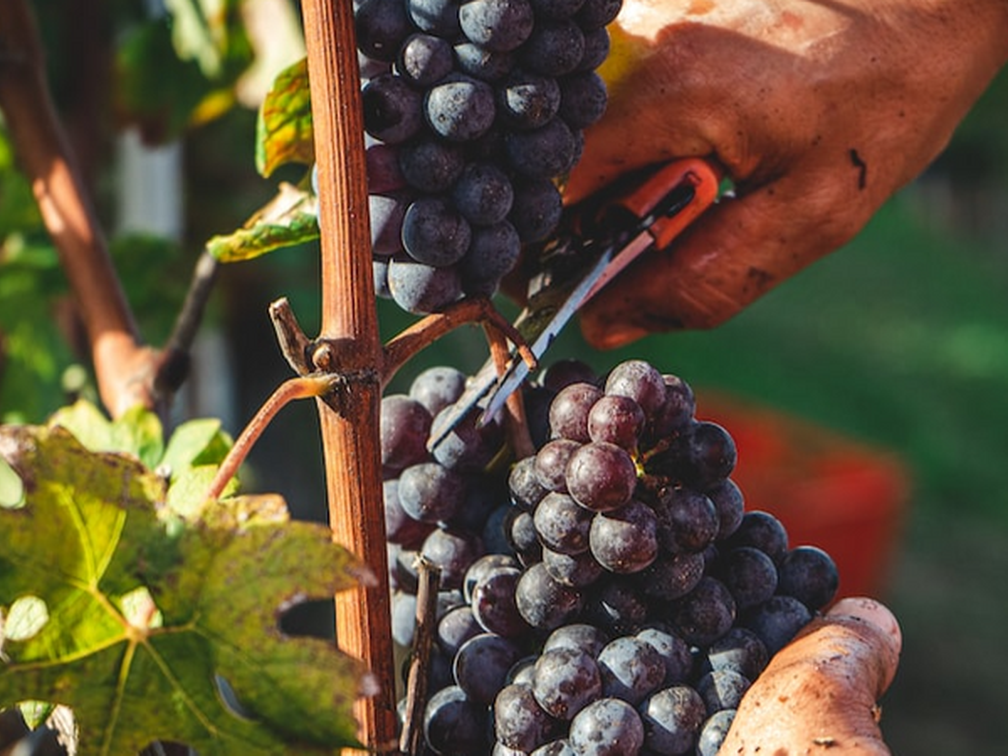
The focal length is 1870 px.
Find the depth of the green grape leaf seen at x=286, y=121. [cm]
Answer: approximately 58.1 centimeters
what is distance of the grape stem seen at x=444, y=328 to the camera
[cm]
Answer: approximately 53.0 centimeters
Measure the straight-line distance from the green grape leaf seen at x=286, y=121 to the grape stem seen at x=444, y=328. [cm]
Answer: approximately 9.8 centimeters
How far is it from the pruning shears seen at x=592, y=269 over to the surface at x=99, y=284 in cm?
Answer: approximately 21.4 centimeters
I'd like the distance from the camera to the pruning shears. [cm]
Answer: approximately 59.6 centimeters
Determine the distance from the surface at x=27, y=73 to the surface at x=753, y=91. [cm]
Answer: approximately 29.2 centimeters
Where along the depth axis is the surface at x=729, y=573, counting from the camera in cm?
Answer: approximately 55.1 centimeters
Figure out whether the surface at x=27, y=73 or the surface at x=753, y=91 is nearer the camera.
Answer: the surface at x=753, y=91
